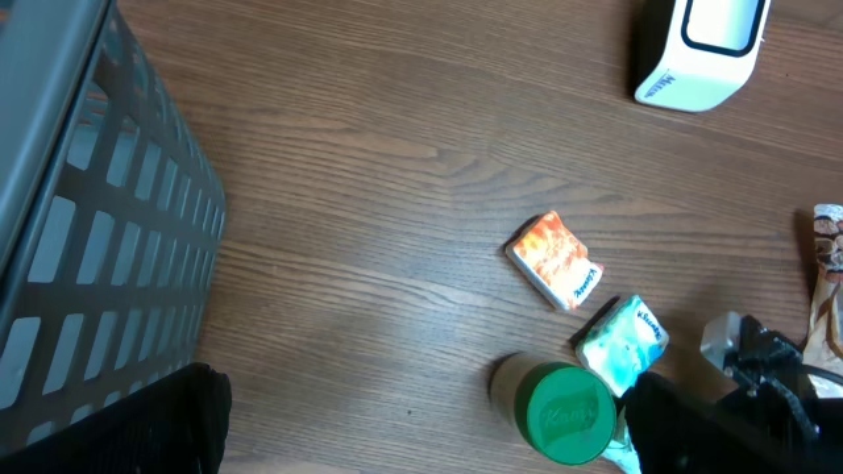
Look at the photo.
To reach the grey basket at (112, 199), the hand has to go left.
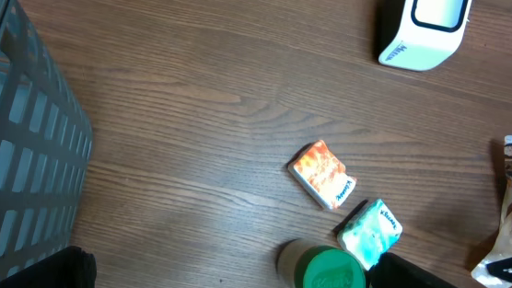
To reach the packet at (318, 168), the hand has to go right.
